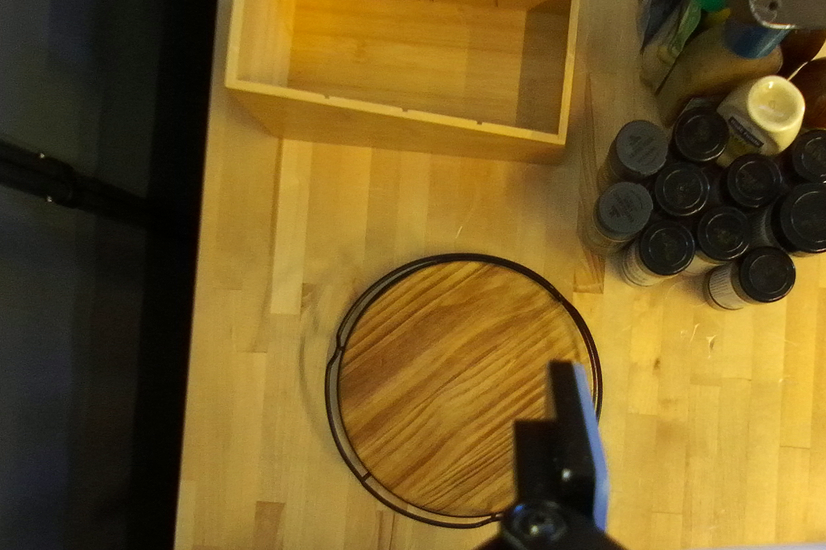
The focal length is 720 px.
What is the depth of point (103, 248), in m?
0.783
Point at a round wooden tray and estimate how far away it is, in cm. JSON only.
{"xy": [453, 333], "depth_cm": 64.8}
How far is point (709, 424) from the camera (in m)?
0.667
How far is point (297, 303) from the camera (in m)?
0.677
